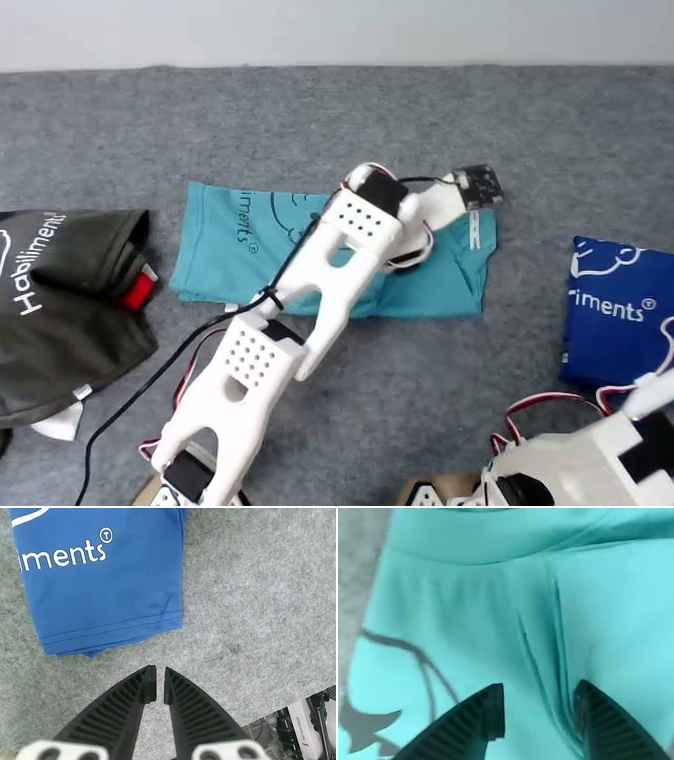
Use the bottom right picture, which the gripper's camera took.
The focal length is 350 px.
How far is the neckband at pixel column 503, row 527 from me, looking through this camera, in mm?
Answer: It's roughly 133 mm from the lens.
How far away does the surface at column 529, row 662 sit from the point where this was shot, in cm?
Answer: The camera is 14.2 cm from the surface at column 529, row 662.
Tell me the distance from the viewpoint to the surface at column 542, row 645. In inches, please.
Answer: 5.5 in, roughly.
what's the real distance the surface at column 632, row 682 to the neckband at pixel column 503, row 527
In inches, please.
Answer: Roughly 3.1 in in a straight line.
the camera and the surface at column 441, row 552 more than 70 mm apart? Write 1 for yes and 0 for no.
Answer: 1
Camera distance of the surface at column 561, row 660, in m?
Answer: It's about 0.139 m away.
